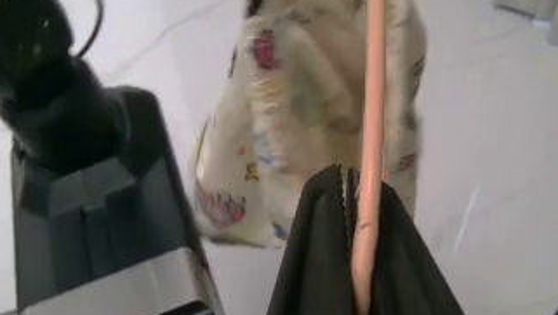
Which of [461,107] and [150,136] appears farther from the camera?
[461,107]

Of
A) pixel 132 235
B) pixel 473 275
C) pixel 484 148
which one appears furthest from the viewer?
pixel 484 148

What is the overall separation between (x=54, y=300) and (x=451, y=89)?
4.607ft

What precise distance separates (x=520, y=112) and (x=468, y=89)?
0.16 metres

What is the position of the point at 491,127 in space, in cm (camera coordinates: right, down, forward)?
(57.6, -7.9, 151.4)

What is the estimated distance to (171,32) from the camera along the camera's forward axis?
73.52 inches

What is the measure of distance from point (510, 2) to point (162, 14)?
1.15 meters

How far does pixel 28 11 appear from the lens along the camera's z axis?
0.42m

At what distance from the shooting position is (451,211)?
1.34 m

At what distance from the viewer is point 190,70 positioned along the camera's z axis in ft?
5.69

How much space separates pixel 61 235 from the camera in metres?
0.47

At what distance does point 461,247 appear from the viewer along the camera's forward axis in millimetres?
1268

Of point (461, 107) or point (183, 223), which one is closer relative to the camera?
point (183, 223)

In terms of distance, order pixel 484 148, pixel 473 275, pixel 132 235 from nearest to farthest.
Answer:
pixel 132 235 < pixel 473 275 < pixel 484 148

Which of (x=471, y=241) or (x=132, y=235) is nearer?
(x=132, y=235)

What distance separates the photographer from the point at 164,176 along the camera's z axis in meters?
0.49

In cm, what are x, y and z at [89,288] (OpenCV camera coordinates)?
(-14.7, 10.1, 43.0)

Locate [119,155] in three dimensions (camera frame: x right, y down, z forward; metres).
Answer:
(-0.143, -0.001, 0.507)

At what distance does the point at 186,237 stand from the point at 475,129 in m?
1.24

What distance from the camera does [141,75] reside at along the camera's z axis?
1.73 meters

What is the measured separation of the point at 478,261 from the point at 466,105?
1.701ft

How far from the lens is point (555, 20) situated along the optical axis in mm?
1697

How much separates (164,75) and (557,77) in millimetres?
1164
